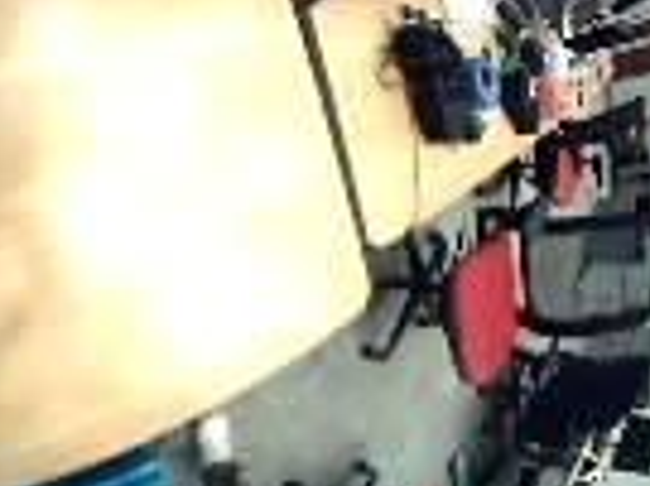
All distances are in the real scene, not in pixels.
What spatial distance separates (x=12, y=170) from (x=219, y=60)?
7.98 inches

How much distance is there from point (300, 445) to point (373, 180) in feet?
4.19

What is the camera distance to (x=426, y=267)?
1550 millimetres

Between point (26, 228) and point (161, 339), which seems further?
point (161, 339)

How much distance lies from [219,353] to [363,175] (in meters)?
0.29

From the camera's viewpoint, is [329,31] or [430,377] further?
[430,377]

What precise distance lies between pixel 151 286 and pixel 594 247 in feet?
14.67

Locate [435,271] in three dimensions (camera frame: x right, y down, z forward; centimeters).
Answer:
(50.2, 14.6, 167.5)

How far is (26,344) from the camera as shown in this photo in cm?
22.4

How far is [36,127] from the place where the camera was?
0.21 m

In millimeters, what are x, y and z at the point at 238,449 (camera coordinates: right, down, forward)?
(-280, 751, 1228)

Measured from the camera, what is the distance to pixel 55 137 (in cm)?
21.9

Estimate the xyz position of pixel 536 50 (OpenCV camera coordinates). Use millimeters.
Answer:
(600, -477, 813)

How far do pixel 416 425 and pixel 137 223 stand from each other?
77.46 inches

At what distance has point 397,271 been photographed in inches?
65.36

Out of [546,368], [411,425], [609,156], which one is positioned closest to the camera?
[546,368]

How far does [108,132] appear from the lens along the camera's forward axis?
0.24 metres

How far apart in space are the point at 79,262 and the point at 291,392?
1224 mm

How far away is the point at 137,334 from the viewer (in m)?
0.28

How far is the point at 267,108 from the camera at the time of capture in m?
0.33

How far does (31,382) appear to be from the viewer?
0.746 feet

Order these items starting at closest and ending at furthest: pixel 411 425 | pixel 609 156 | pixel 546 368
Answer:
1. pixel 546 368
2. pixel 411 425
3. pixel 609 156

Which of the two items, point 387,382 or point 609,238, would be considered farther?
point 609,238
